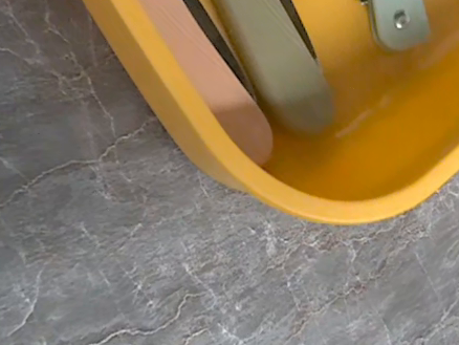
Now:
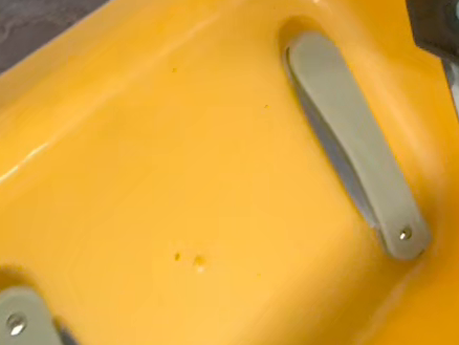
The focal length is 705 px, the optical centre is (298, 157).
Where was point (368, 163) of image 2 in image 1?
out of view
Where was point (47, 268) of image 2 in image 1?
out of view
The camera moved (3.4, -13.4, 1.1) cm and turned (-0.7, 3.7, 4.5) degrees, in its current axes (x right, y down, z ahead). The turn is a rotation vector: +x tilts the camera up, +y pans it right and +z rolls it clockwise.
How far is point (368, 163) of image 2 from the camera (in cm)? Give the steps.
Same point in image 1: out of view, so can't triangulate
Depth ≈ 29.1 cm
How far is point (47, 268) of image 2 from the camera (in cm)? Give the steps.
Same point in image 1: out of view, so can't triangulate
Depth ≈ 23.2 cm
